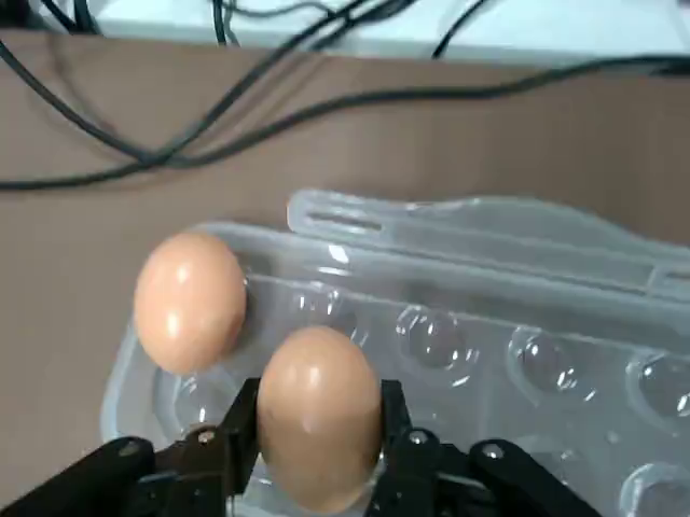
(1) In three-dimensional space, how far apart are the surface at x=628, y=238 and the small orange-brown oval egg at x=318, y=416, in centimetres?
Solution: The estimated distance from the small orange-brown oval egg at x=318, y=416 to the surface at x=628, y=238 is 15.8 cm.
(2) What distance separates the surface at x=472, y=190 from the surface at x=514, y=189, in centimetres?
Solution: Between the surface at x=472, y=190 and the surface at x=514, y=189, the distance is 2.0 cm.
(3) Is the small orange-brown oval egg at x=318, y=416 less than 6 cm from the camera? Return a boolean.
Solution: false
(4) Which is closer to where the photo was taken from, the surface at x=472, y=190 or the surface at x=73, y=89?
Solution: Comparing the surface at x=472, y=190 and the surface at x=73, y=89, the smaller distance from the camera belongs to the surface at x=472, y=190.
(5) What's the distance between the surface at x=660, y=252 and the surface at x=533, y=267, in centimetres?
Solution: The real-world distance between the surface at x=660, y=252 and the surface at x=533, y=267 is approximately 5.5 cm.
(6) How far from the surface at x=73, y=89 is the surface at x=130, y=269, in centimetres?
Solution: The Euclidean distance from the surface at x=130, y=269 to the surface at x=73, y=89 measures 11.7 cm.
